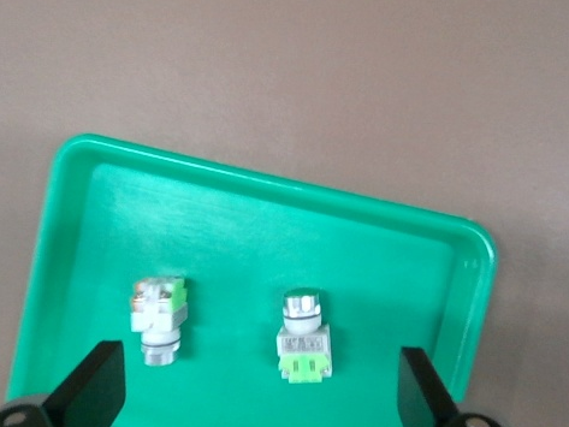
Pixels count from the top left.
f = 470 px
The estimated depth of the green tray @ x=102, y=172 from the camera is 37.8 cm.
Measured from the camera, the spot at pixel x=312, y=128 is 35.6 cm away.
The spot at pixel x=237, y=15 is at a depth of 35.7 cm.
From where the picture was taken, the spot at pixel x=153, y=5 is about 36.5 cm away.
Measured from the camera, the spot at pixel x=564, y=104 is 33.2 cm away.
